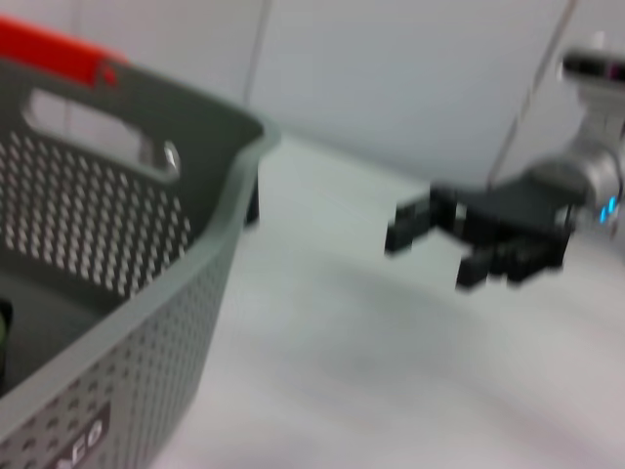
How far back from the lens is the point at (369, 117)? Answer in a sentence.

Measured from the camera, the point at (369, 117) is 88.9 cm away.

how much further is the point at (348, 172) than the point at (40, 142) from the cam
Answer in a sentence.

The depth gap between the point at (40, 142) and the farther point at (348, 172) is 43.5 cm.

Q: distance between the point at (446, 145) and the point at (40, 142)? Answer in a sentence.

The distance of the point at (446, 145) from the point at (40, 142) is about 62.1 cm.

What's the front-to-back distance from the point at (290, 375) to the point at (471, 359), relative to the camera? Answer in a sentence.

The extra depth of the point at (471, 359) over the point at (290, 375) is 7.3 cm.

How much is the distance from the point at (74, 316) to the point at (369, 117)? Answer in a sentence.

Going straight from the point at (74, 316) to the point at (369, 117) covers 58.0 cm.

